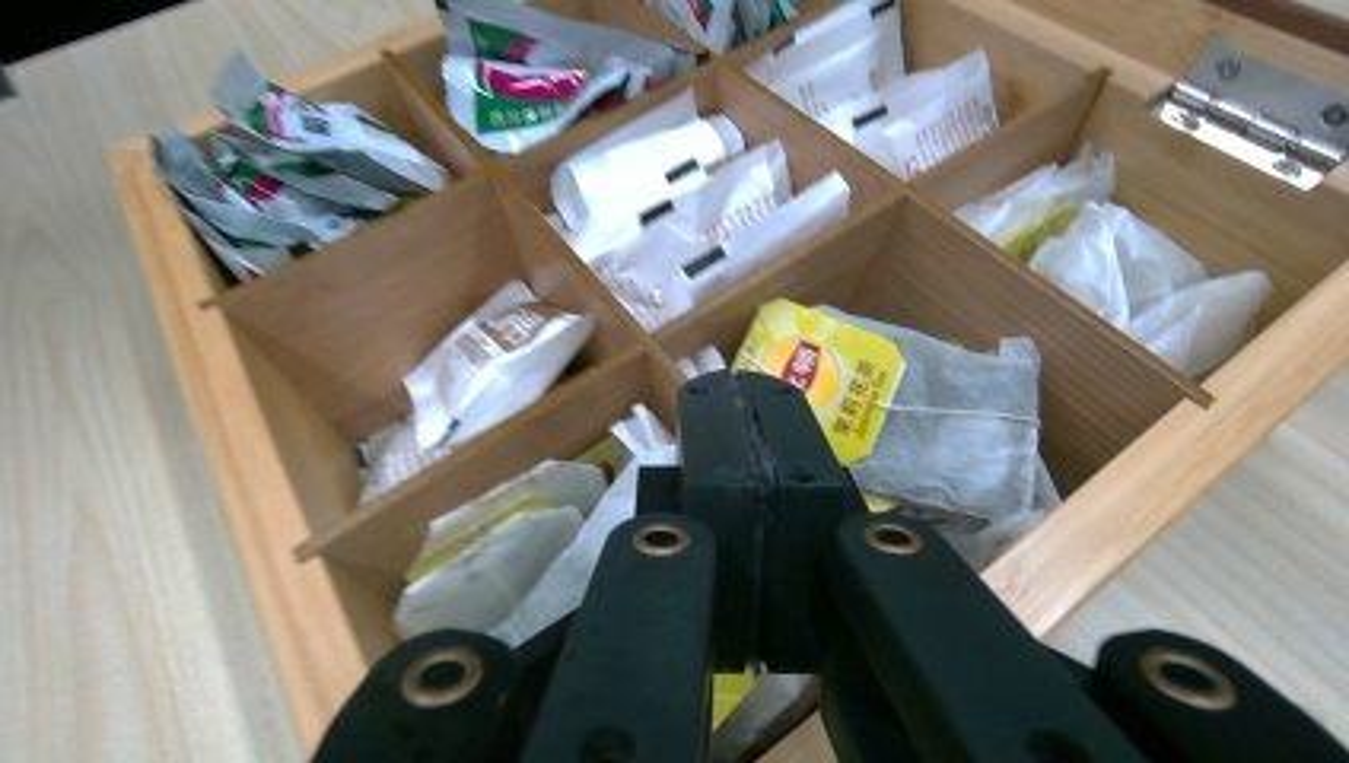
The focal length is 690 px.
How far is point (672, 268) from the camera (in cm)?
14.2
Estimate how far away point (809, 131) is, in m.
0.169
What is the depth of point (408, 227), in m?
0.165
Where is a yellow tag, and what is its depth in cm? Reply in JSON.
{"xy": [822, 354], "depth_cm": 14.2}
